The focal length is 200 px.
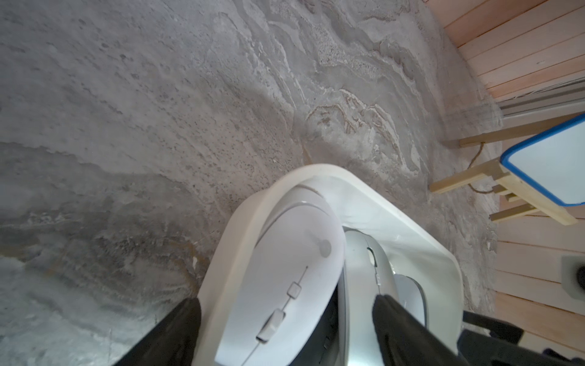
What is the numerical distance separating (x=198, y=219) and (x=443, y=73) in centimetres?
41.2

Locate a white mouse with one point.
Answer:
(294, 269)

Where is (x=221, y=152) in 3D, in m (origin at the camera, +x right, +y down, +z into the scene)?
(-0.045, -0.022, 0.141)

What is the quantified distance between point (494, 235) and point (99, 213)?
69.5cm

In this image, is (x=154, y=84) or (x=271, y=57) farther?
(x=271, y=57)

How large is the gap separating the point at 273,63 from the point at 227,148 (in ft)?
0.247

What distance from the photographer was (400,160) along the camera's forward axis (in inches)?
10.14

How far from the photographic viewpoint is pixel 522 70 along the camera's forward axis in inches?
16.34

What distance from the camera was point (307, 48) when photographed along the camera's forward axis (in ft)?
0.588

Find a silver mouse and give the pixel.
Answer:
(360, 269)

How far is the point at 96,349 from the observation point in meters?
0.106

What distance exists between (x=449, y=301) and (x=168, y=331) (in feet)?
0.787

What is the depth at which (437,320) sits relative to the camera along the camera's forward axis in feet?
0.652

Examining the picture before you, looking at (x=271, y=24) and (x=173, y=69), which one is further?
(x=271, y=24)

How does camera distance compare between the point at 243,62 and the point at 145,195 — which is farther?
the point at 243,62

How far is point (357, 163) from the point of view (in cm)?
21.4

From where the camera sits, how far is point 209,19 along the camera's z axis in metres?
0.136

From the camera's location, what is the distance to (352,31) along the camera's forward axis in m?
0.211

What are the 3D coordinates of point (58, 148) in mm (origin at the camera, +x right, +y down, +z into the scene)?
(-110, -17, 99)
